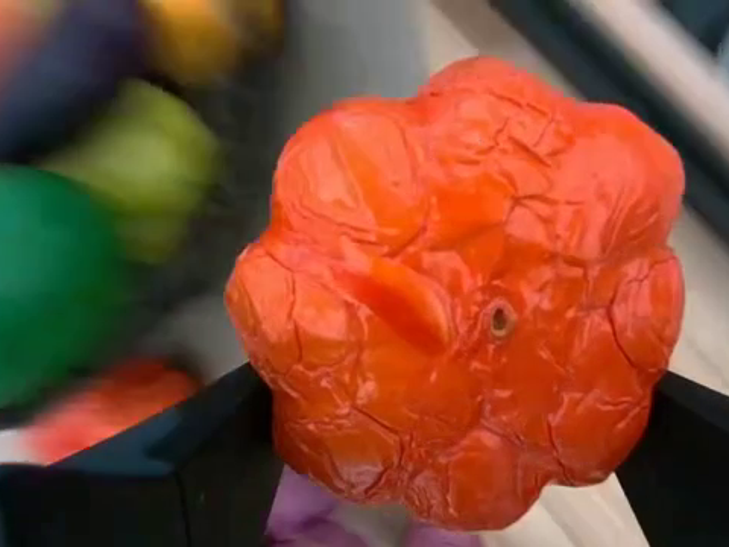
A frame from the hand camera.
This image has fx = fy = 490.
> Tell me how far into the scene the red-orange lobed fruit near (468, 289) sits, measured from the camera.
7.1 centimeters
> Measure the width of the red-orange lobed fruit near (468, 289) from the image.
6.6 centimeters
